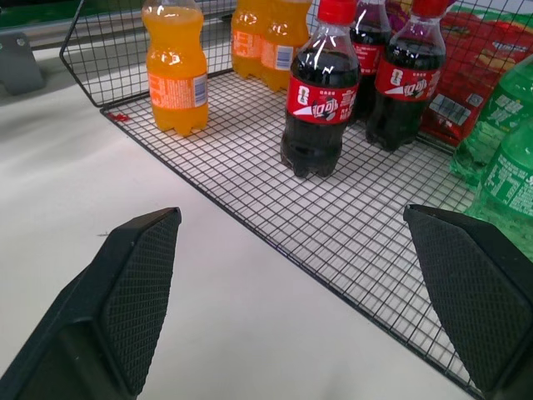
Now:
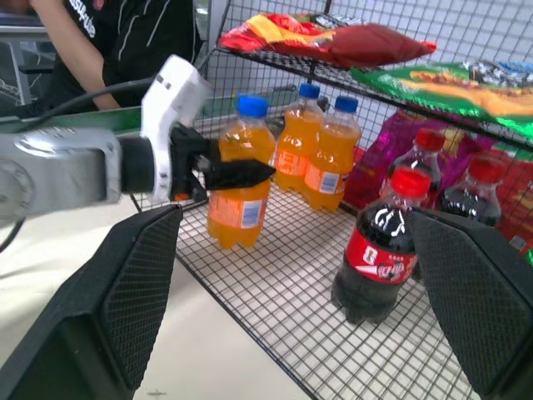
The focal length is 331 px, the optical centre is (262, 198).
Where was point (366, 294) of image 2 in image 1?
[308, 142]
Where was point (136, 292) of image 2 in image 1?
on the gripper
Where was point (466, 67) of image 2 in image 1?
out of view
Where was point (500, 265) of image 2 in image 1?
on the gripper
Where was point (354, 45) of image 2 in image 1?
out of view
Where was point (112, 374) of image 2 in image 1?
on the gripper
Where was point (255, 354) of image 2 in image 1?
[199, 204]
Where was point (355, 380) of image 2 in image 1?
[295, 218]
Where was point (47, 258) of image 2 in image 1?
out of view
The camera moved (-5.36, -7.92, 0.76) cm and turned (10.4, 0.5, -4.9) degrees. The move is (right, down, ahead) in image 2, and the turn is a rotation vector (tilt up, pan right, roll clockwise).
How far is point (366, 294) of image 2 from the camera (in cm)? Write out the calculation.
In image 1: (308, 142)
Lens distortion: small
Corrected for the turn = (308, 142) rotated by (-10.4, -0.5, 4.9) degrees = (306, 207)
Shift in y = 207 - 294 = -87 px
Pixels from centre = 207 - 198 = 9 px
Depth = (focal length * move down - pixels from centre * move ahead) / shift = (331 * (-7.92) - 9 * 0.76) / (-87) = (-2621.52 - 6.84) / (-87) = -2628.36 / (-87) = 30.2 cm
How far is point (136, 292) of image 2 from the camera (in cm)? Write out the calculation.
In image 1: it moves with the camera, so can't triangulate
Estimated depth ~ 6.9 cm
